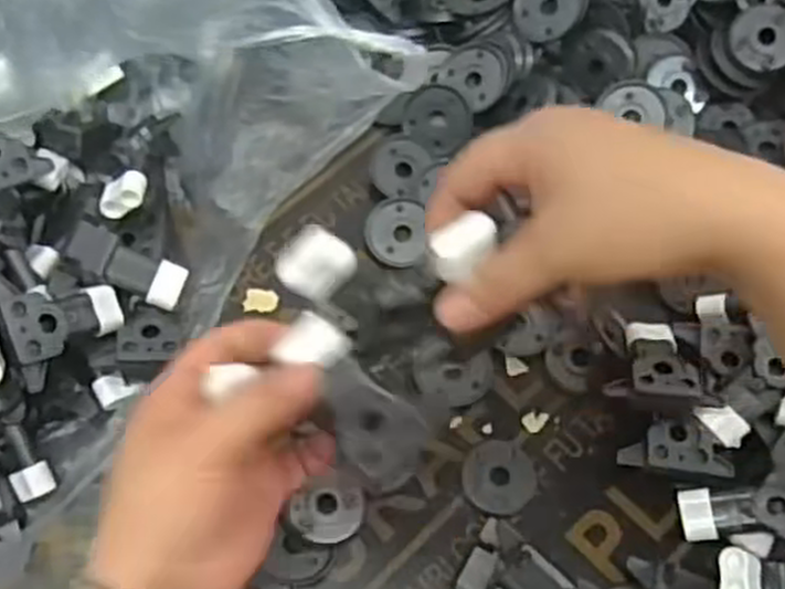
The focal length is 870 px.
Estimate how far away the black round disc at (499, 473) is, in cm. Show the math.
Edge pixels: (499, 439), (499, 517)
Actual size ~ 4.1 cm
Size in the image = 517 - 439 = 78 px
Distance from the camera = focal length * actual size / size in the image = 870 * 4.1 / 78 = 45.7 cm
